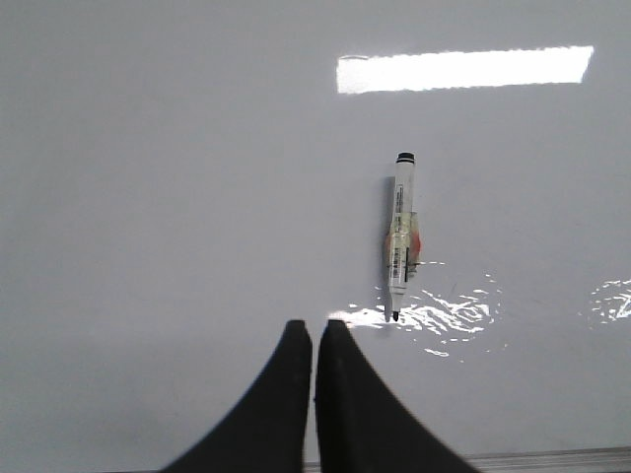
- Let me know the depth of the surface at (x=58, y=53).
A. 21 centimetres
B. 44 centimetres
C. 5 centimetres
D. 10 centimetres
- B.
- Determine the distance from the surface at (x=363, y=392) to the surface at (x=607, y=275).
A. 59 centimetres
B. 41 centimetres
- B.
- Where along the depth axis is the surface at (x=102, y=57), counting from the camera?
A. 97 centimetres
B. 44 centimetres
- B.
